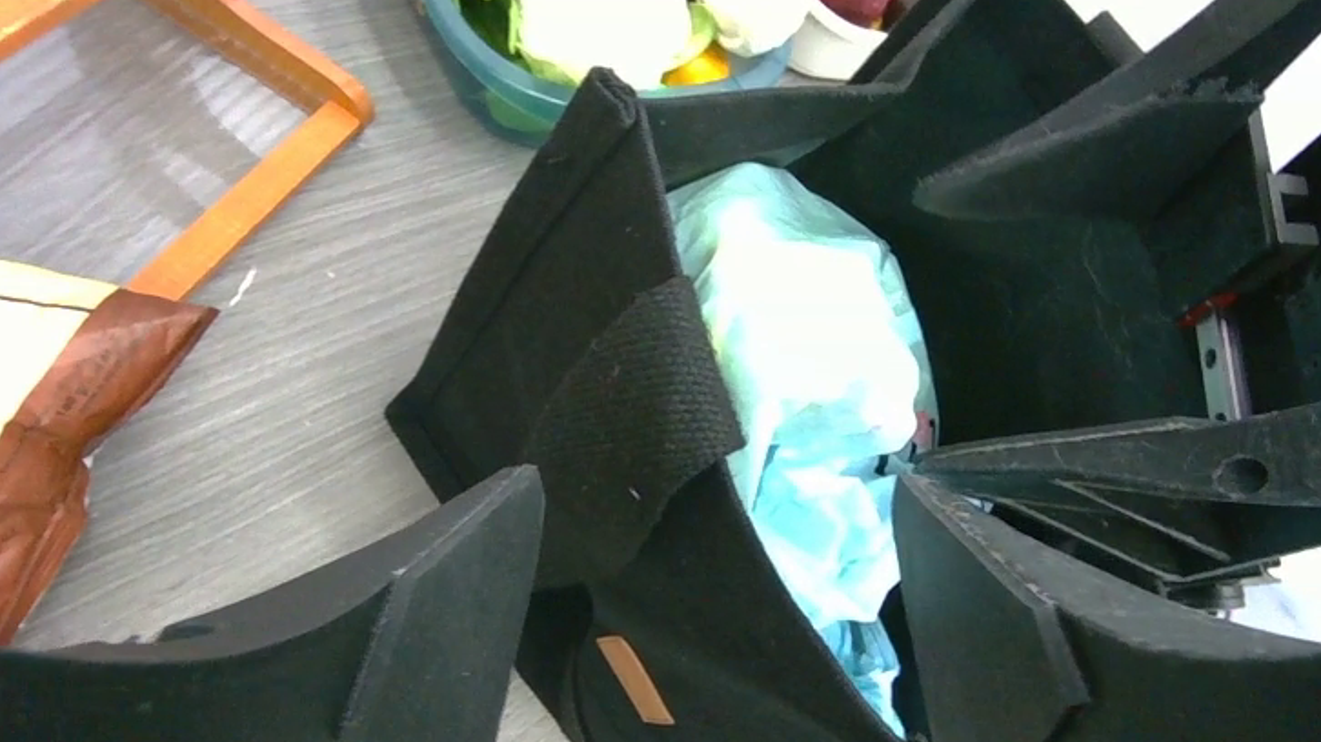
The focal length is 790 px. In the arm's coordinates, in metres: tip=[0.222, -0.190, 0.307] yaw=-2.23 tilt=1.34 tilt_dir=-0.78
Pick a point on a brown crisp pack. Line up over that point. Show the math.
Brown crisp pack: pixel (71, 346)
Going straight down, the gripper lands at: (451, 649)
Gap right in the image ≈ -0.163 m
Gap up in the image ≈ 0.089 m
Image right, in the arm's axes = (cos(yaw), sin(yaw)) = (cos(-2.23), sin(-2.23)) = (-0.612, -0.790)
Image up, in the arm's axes = (-sin(yaw), cos(yaw)) = (0.790, -0.612)
Move = gap right * image right + gap up * image up = -0.163 * (-0.612, -0.790) + 0.089 * (0.790, -0.612) = (0.170, 0.074) m
Target = tip + move = (0.222, -0.190) + (0.170, 0.074) = (0.392, -0.116) m
Length of the move = sqrt(0.170^2 + 0.074^2) = 0.185 m
Lined up before moving (within 0.02 m)? 0.185 >= 0.02, so no
